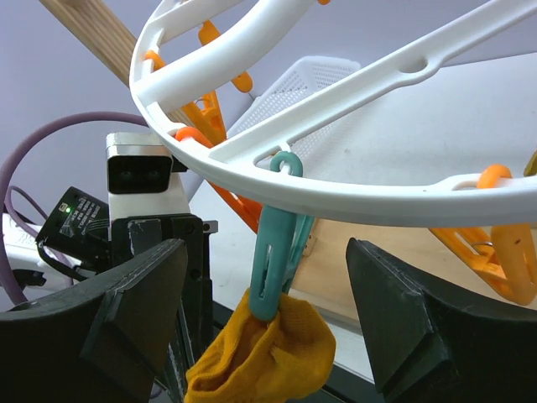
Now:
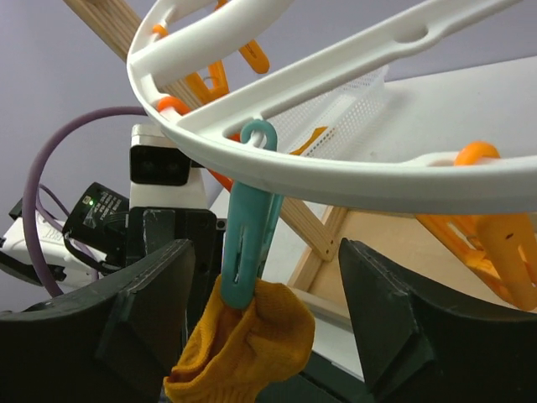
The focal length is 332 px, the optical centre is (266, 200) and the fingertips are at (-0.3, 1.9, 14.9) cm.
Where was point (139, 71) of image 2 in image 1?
[145, 100]
